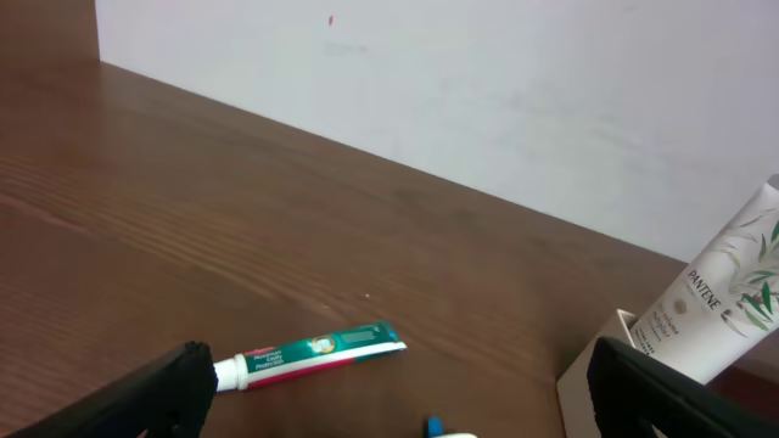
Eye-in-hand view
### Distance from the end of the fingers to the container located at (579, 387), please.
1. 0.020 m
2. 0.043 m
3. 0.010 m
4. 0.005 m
2

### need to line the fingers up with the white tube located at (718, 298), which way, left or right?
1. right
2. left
1

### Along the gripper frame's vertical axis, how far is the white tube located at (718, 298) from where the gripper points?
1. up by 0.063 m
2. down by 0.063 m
2

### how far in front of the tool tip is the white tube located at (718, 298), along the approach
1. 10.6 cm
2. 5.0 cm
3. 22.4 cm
1

